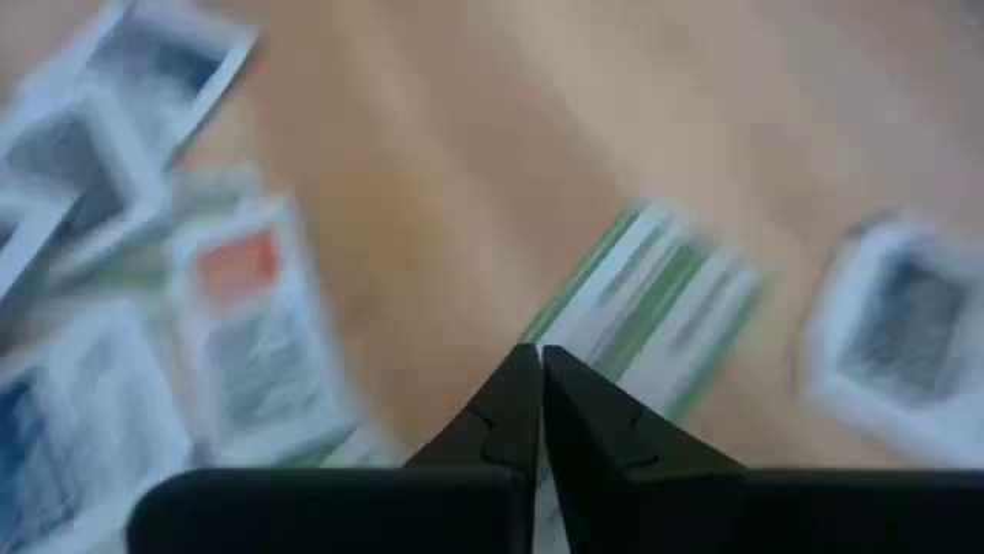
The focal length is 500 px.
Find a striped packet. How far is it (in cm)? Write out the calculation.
Pixel: (651, 308)
Edges: (580, 266), (720, 358)
Size in pixels = √((720 - 580)² + (358 - 266)²) = 168 px
True size ≈ 3.9 cm
Depth = focal length · true size / size in pixels = 500 · 3.9 / 168 = 11.6 cm
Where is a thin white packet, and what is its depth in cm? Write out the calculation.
Pixel: (265, 356)
Edges: (190, 352), (324, 318)
Size in pixels = √((324 - 190)² + (352 - 318)²) = 138 px
True size ≈ 3.2 cm
Depth = focal length · true size / size in pixels = 500 · 3.2 / 138 = 11.6 cm
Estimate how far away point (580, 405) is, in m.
0.077
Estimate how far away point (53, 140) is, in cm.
13.0
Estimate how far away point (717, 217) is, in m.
0.128
